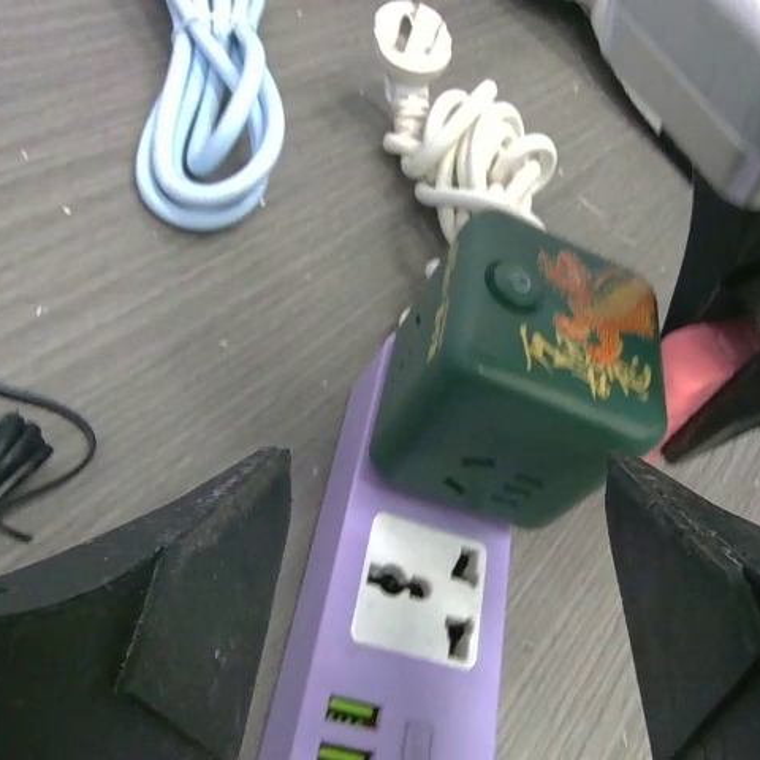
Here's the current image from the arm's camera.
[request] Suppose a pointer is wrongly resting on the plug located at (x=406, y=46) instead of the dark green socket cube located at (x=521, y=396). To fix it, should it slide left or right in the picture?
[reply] Right.
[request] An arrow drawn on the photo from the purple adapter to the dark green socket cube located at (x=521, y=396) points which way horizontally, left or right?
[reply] Right.
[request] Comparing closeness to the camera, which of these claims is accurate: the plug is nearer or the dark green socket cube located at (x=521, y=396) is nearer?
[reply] The dark green socket cube is nearer.
